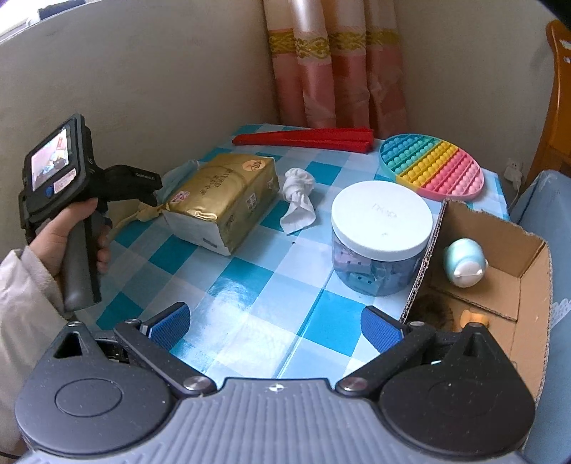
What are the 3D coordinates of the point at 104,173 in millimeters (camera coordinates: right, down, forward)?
(-181, -76, 229)

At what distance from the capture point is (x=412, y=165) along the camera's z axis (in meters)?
0.382

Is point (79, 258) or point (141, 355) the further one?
point (79, 258)

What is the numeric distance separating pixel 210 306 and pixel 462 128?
1.180 metres

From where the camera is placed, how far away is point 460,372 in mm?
52

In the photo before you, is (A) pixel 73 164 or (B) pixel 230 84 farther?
(B) pixel 230 84

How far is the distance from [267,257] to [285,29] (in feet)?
1.880

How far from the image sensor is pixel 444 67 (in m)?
0.711

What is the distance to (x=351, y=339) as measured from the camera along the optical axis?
22.9 cm

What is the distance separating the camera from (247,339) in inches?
9.61

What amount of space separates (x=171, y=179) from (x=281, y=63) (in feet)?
1.425

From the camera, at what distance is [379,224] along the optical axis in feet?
0.739

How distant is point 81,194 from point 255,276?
0.207 meters

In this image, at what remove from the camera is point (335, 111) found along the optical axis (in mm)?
616

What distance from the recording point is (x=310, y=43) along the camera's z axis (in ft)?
1.408

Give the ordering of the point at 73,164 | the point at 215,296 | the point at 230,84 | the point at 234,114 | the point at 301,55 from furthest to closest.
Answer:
the point at 234,114 > the point at 230,84 > the point at 301,55 > the point at 215,296 > the point at 73,164

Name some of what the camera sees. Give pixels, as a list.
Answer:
- cardboard box [532,271]

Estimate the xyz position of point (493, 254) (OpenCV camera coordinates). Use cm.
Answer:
(24.6, 1.1, 22.8)
